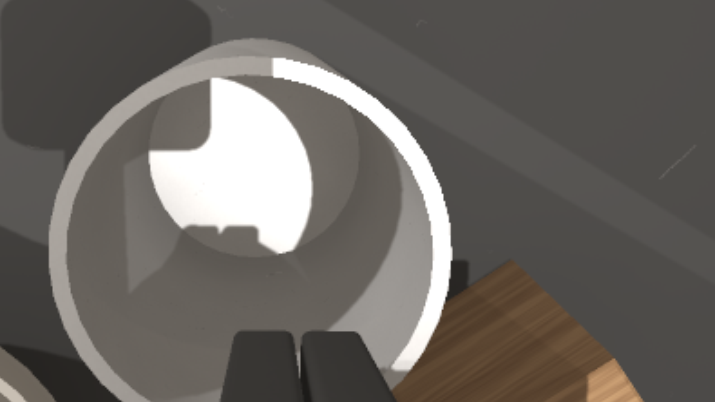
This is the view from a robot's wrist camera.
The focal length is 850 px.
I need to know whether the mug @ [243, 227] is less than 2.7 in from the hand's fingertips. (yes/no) No
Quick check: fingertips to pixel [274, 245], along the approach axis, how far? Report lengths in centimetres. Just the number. 11.7
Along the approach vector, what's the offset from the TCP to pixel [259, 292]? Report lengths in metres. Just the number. 0.084
